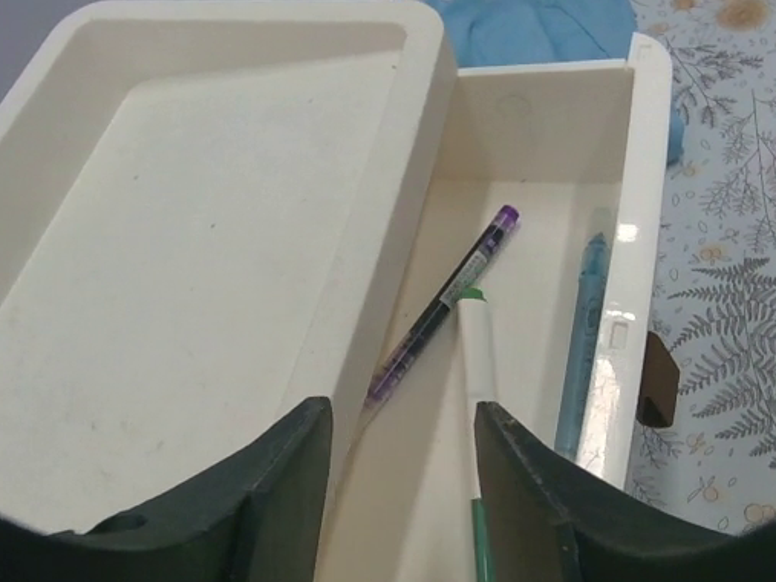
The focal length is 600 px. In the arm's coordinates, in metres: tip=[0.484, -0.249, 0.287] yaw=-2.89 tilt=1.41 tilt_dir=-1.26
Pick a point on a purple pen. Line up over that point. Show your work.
Purple pen: pixel (443, 304)
Going straight down, the gripper lands at: (431, 444)
Offset right in the image: about -0.014 m
Offset up in the image: about 0.090 m
Image right, in the arm's axes = (cos(yaw), sin(yaw)) = (cos(-2.89), sin(-2.89)) = (-0.969, -0.249)
Image up, in the arm's axes = (-sin(yaw), cos(yaw)) = (0.249, -0.969)
Move = offset right * image right + offset up * image up = -0.014 * (-0.969, -0.249) + 0.090 * (0.249, -0.969) = (0.036, -0.084) m
Target = tip + move = (0.484, -0.249) + (0.036, -0.084) = (0.520, -0.333) m
Distance to move = sqrt(0.036^2 + (-0.084)^2) = 0.091 m
Lined up already (within 0.02 m)? 0.091 >= 0.02, so no
